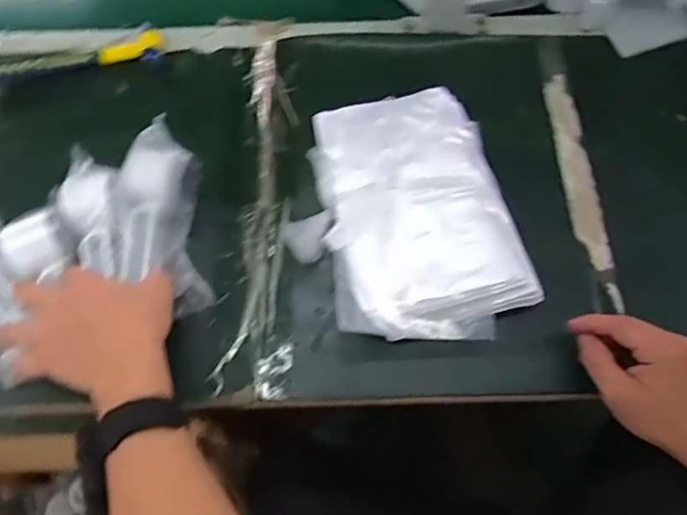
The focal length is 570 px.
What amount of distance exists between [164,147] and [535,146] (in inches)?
14.43

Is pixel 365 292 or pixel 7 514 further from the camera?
pixel 7 514

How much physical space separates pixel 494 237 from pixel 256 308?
8.73 inches

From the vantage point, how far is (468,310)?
0.473 m

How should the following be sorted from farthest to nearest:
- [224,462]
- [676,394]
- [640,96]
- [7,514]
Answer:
[7,514] → [640,96] → [224,462] → [676,394]

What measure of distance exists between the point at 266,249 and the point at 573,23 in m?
0.431

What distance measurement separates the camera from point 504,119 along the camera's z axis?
61.0 centimetres

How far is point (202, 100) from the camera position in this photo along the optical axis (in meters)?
0.633

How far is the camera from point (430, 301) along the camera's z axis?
0.473 m

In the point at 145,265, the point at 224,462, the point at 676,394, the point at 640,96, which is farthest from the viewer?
the point at 640,96

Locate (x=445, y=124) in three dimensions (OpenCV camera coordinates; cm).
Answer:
(9.9, -12.9, 55.3)

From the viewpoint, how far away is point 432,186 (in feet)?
1.694

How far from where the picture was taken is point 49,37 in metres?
0.665

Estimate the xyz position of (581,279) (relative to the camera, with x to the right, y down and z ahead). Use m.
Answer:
(0.220, 0.020, 0.526)

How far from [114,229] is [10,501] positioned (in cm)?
62.6

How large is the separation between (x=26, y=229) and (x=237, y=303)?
0.191 metres

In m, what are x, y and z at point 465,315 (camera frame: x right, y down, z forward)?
(0.100, 0.048, 0.470)

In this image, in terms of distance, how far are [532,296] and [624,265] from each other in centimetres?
40.6

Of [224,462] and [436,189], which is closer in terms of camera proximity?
[436,189]

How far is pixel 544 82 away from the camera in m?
0.621

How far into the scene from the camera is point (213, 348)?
505mm

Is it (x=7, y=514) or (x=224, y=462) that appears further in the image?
(x=7, y=514)

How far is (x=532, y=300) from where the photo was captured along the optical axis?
0.490m
